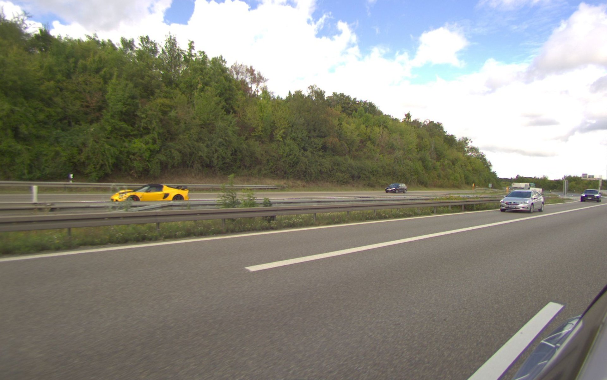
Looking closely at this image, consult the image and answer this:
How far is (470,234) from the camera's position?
9988 mm

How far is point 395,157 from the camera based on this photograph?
70.1m

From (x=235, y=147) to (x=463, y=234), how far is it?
30430 mm

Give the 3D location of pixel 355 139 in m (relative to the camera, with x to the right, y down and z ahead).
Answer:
(10.95, -8.76, 61.11)

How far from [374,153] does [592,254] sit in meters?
64.8

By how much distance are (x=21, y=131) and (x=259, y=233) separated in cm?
2433

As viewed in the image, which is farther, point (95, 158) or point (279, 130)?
point (279, 130)

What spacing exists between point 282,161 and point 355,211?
27.5 m

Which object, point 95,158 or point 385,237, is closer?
point 385,237

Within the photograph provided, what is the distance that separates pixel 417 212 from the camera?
57.3ft

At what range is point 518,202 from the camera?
66.5 feet

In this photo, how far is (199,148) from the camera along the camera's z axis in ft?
113

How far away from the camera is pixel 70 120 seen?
1099 inches

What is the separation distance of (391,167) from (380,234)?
56410mm

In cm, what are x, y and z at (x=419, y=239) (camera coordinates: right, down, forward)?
(338, 144, 884)

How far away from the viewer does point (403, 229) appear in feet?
36.5

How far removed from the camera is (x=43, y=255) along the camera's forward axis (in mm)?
6456

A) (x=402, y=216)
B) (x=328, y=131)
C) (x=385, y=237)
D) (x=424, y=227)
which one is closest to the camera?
(x=385, y=237)

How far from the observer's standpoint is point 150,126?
2977 cm

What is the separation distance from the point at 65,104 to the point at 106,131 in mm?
5105

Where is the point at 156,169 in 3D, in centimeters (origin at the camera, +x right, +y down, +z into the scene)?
(-1328, -154, 2905)

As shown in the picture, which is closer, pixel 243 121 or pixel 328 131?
pixel 243 121

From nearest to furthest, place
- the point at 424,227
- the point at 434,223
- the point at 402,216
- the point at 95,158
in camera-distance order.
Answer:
the point at 424,227 → the point at 434,223 → the point at 402,216 → the point at 95,158
